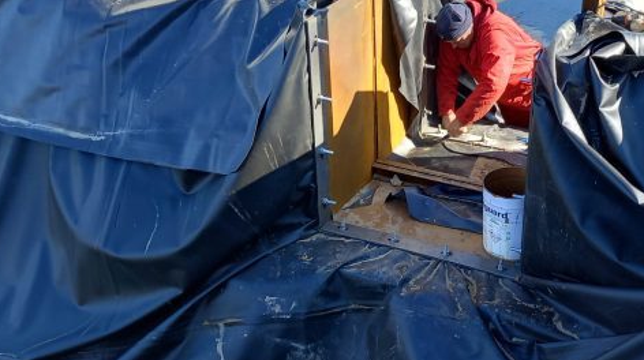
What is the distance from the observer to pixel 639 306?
6.87 feet

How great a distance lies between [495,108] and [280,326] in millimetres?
1549

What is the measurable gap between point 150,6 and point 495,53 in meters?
1.31

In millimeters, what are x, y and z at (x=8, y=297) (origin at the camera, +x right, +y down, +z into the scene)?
(-1037, 400, 3074)

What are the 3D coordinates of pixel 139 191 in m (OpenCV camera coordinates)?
(-0.56, 0.04, 2.82)

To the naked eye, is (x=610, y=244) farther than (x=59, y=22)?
No

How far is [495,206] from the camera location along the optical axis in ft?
8.45

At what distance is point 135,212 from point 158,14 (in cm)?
63

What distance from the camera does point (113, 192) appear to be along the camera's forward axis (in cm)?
285

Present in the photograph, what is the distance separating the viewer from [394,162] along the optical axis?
10.7 feet

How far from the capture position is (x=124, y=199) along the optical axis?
283 cm

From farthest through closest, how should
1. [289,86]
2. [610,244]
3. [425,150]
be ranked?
[425,150], [289,86], [610,244]

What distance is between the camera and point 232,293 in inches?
110

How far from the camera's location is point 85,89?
2.90 meters

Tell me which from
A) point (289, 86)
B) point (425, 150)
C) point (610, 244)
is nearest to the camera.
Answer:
point (610, 244)

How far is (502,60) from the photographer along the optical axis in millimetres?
3358

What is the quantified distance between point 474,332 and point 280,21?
1.12 m

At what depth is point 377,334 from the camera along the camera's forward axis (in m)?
2.63

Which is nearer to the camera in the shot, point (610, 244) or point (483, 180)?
point (610, 244)

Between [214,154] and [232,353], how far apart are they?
64cm

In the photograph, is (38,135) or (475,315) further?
(38,135)

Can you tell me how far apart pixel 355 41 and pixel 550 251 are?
102cm

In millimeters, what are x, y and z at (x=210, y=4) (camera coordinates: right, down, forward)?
(-340, -550, 2807)
